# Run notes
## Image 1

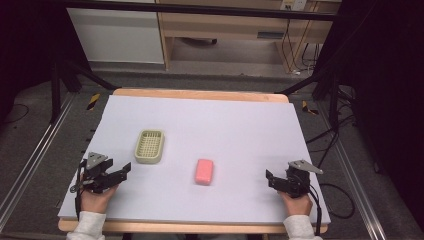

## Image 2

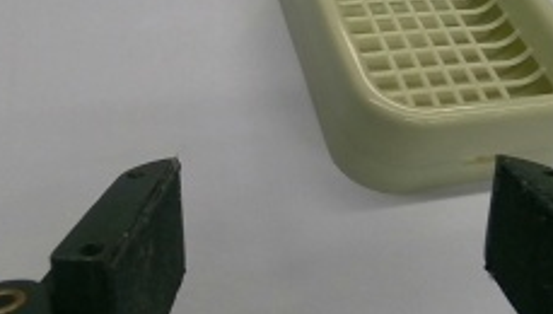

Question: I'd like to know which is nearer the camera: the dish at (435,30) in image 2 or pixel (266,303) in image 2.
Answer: pixel (266,303) in image 2

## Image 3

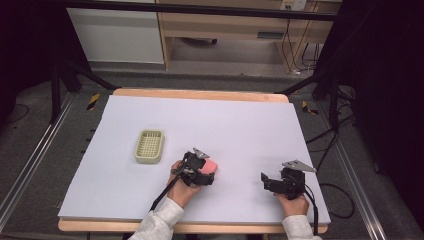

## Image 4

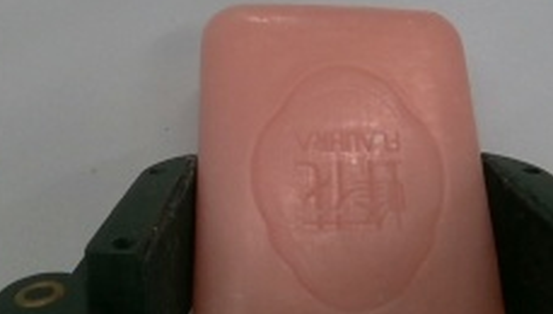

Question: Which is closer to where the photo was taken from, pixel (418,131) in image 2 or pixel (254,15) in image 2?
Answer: pixel (418,131) in image 2

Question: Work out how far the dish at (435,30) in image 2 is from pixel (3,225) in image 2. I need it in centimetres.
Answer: 15.8 centimetres

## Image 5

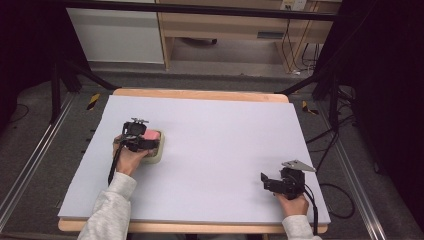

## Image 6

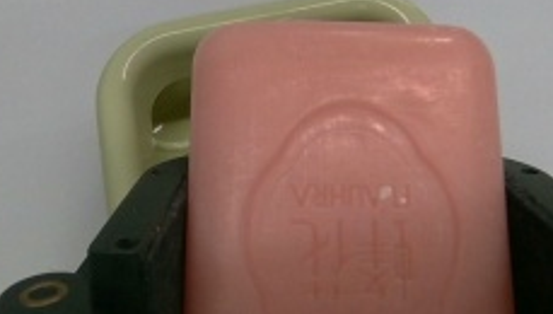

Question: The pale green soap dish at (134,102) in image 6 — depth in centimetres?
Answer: 12.3 centimetres

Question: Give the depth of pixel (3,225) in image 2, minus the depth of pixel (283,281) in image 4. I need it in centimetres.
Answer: 7.3 centimetres

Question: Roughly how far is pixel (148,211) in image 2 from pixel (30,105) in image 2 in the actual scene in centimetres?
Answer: 11.9 centimetres

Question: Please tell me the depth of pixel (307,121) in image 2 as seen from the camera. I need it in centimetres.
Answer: 18.4 centimetres

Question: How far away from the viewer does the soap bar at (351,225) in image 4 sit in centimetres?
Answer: 7.9 centimetres

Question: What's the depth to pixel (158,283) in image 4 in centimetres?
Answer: 7.1 centimetres

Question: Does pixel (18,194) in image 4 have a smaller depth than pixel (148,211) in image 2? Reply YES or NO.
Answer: NO

